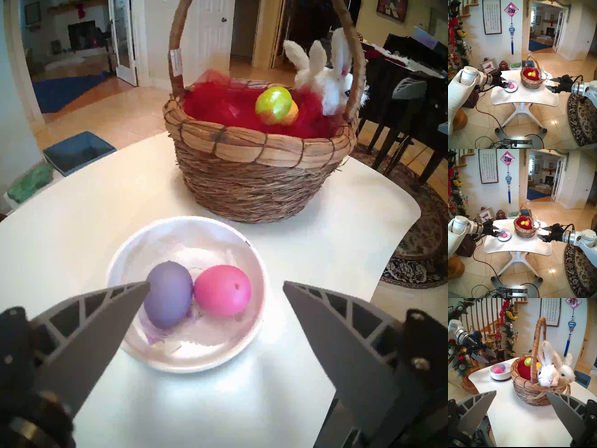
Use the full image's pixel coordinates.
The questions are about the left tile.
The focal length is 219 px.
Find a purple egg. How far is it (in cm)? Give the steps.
Location: (167, 297)
Edge pixels: (165, 330), (172, 261)
Span in pixels = √((172 - 165)² + (330 - 261)²) = 69 px
Real span ≈ 5.4 cm
Distance = focal length · real span / span in pixels = 219 · 5.4 / 69 = 17.1 cm
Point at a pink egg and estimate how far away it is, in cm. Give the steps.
Location: (221, 290)
Edge pixels: (193, 287), (252, 294)
Span in pixels = √((252 - 193)² + (294 - 287)²) = 59 px
Real span ≈ 4.6 cm
Distance = focal length · real span / span in pixels = 219 · 4.6 / 59 = 17.1 cm
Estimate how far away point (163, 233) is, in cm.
22.0
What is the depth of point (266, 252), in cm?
26.5
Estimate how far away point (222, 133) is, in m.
0.20
